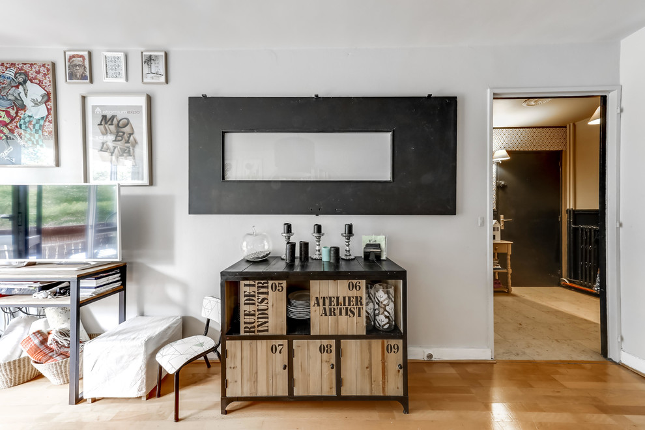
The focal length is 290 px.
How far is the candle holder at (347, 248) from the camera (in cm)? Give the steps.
Opposite edges: (347, 234), (347, 260)
True size ≈ 19.8 cm
Apparent size = 260 - 234 = 26 px
Depth = focal length * true size / apparent size = 290 * 19.8 / 26 = 220.8 cm
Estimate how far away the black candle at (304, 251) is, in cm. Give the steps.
Opposite edges: (303, 241), (304, 262)
True size ≈ 15.4 cm
Apparent size = sqrt((304 - 303)^2 + (262 - 241)^2) = 21 px
Depth = focal length * true size / apparent size = 290 * 15.4 / 21 = 212.7 cm
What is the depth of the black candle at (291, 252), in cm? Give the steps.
Opposite edges: (291, 241), (289, 263)
True size ≈ 15.9 cm
Apparent size = sqrt((291 - 289)^2 + (263 - 241)^2) = 22 px
Depth = focal length * true size / apparent size = 290 * 15.9 / 22 = 209.6 cm
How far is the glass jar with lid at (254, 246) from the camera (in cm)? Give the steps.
Opposite edges: (253, 226), (253, 261)
True size ≈ 27.0 cm
Apparent size = 261 - 226 = 35 px
Depth = focal length * true size / apparent size = 290 * 27.0 / 35 = 223.7 cm
